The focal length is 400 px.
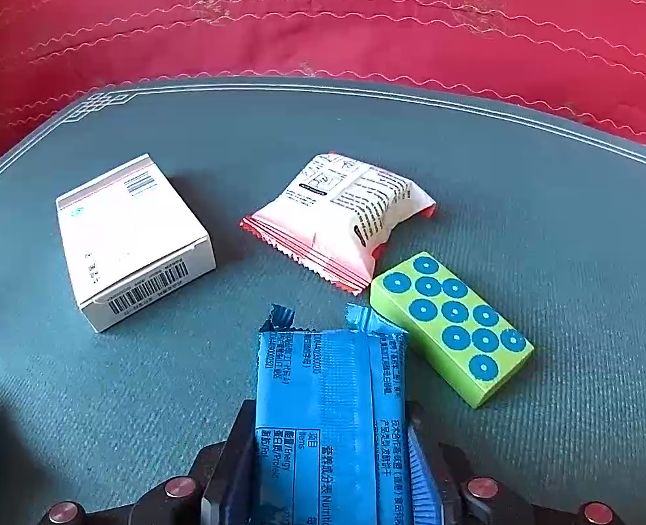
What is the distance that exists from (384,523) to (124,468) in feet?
0.29

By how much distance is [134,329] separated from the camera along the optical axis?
0.15 meters

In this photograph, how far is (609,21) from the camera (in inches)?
12.53

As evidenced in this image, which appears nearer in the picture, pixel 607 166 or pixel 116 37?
pixel 607 166

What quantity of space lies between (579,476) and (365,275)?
113mm

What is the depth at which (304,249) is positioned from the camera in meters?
0.17

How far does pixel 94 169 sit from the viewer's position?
0.26m

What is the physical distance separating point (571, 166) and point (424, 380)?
216mm

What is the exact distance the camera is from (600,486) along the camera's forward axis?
0.10 m

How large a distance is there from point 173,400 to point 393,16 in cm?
44.5

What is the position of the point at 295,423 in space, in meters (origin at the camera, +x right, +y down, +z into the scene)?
(-0.007, 0.042, 0.099)

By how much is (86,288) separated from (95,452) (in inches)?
2.61

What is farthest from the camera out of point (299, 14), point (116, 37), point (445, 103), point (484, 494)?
point (116, 37)

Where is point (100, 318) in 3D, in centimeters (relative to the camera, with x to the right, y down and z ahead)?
(-9.4, 2.1, 14.9)

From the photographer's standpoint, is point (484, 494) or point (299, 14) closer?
point (484, 494)

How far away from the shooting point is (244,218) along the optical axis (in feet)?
0.61

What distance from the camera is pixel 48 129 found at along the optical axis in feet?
1.14

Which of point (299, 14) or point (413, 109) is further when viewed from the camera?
point (299, 14)

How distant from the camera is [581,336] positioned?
0.14 m

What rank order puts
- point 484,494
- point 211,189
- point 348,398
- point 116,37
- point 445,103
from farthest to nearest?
point 116,37 → point 445,103 → point 211,189 → point 348,398 → point 484,494

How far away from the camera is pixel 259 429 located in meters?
0.10

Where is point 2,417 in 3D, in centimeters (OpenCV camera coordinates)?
(-13.9, 6.1, 12.2)

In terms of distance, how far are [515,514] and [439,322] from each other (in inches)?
3.10
